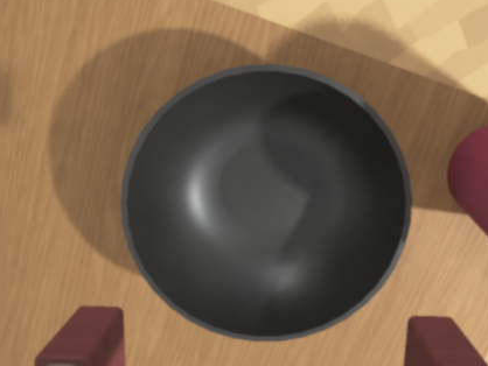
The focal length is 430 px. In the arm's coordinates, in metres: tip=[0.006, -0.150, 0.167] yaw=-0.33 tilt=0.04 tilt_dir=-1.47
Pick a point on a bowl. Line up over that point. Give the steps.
Bowl: pixel (266, 203)
Going straight down, the gripper lands at: (265, 186)
Error right in the picture ~ 0.002 m
Error up in the picture ~ -0.011 m
Picture right, in the arm's axes = (cos(yaw), sin(yaw)) = (cos(-0.33), sin(-0.33)) = (0.946, -0.324)
Picture up, in the arm's axes = (-sin(yaw), cos(yaw)) = (0.324, 0.946)
Move = error right * picture right + error up * picture up = 0.002 * (0.946, -0.324) + (-0.011) * (0.324, 0.946) = (-0.002, -0.011) m
Target = tip + move = (0.006, -0.150) + (-0.002, -0.011) = (0.004, -0.161) m
Distance to move = sqrt((-0.002)**2 + (-0.011)**2) = 0.011 m
Lined up to begin with (within 0.02 m)? 0.011 < 0.02, so yes
